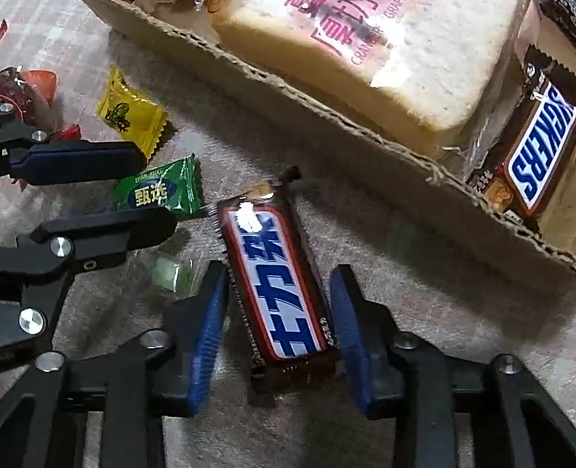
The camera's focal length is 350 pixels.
If I drew a straight line from the point at 271,254 to the point at 443,379, how long would it be in centimetres? Leave out the unit. 6.6
If I drew a straight line from the point at 537,340 to the point at 437,101, how long would it be in centimetres? Leave out the unit. 10.5
If I drew a straight line from the point at 251,372 to the point at 173,432, how long would it be in centimetres? Leave out the unit. 5.6
